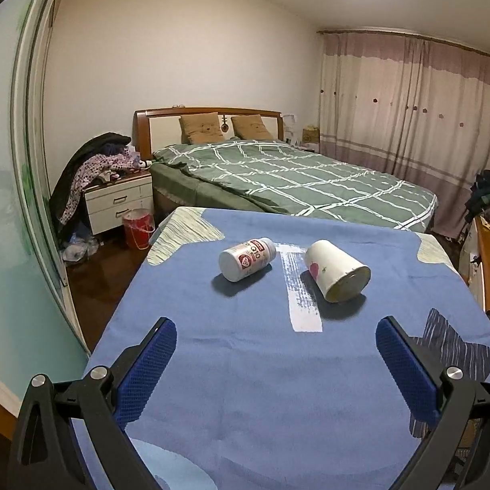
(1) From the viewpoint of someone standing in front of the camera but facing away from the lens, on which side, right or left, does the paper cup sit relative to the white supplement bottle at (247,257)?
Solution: Right.
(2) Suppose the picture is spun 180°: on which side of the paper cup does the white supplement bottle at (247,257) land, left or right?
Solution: Right.
